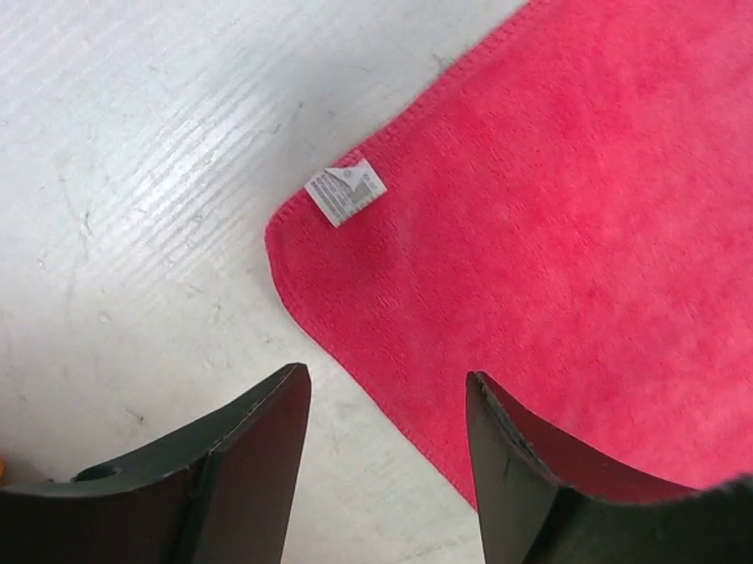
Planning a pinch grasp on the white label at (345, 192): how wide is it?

0.025m

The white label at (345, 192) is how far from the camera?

0.196m

